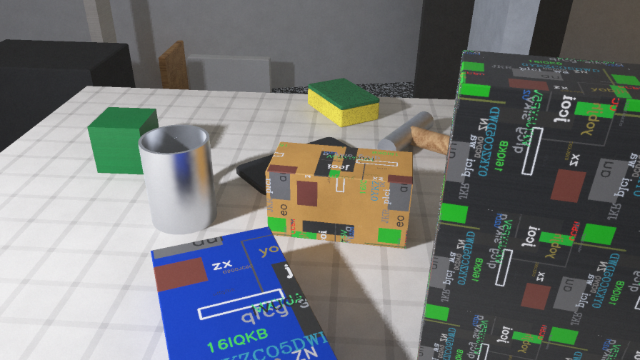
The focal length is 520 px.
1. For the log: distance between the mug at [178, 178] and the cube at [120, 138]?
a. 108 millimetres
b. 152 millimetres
b
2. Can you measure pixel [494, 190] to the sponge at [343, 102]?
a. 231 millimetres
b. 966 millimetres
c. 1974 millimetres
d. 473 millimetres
d
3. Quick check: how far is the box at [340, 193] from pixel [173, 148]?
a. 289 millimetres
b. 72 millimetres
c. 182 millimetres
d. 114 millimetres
c
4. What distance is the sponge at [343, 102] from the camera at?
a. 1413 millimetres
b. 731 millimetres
b
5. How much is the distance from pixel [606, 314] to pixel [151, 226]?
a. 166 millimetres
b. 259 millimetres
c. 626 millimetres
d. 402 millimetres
d
